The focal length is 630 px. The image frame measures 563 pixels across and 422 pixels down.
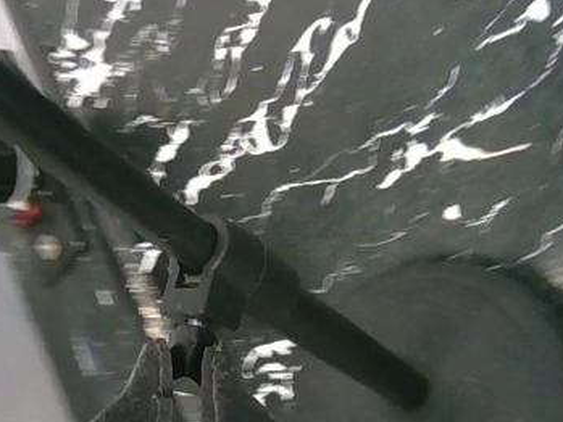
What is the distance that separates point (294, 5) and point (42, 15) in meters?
0.233

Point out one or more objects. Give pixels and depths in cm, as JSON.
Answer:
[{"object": "collar", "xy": [221, 276], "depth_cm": 14.6}]

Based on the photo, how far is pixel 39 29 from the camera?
468 millimetres

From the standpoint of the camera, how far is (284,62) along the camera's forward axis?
12.97 inches

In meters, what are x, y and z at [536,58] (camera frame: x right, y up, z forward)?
(0.095, 0.056, 0.257)

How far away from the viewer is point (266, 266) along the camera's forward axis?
15.6 cm

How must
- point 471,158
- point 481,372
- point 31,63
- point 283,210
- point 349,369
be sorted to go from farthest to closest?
point 31,63
point 283,210
point 471,158
point 481,372
point 349,369

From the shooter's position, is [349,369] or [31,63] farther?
[31,63]

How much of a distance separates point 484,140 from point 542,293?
0.212 ft

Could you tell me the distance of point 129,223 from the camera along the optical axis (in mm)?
136

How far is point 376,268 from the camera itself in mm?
299

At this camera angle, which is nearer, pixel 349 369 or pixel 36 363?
pixel 349 369

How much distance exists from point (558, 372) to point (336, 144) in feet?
0.453

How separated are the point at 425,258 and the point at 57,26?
1.045 ft

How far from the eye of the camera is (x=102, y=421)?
9.1 cm

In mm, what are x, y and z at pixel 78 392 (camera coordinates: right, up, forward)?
(-153, -137, 455)

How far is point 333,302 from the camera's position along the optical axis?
12.34 inches

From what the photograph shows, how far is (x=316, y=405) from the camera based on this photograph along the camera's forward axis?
0.301 m
